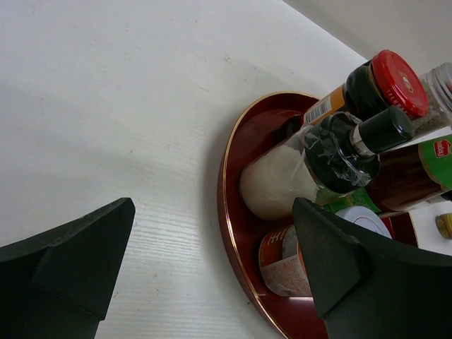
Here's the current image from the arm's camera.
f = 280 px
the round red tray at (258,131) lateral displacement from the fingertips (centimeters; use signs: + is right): 5
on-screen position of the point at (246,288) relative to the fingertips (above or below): below
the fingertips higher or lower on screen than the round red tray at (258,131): lower
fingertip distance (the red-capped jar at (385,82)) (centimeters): 17
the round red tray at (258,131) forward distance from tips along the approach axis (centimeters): 15
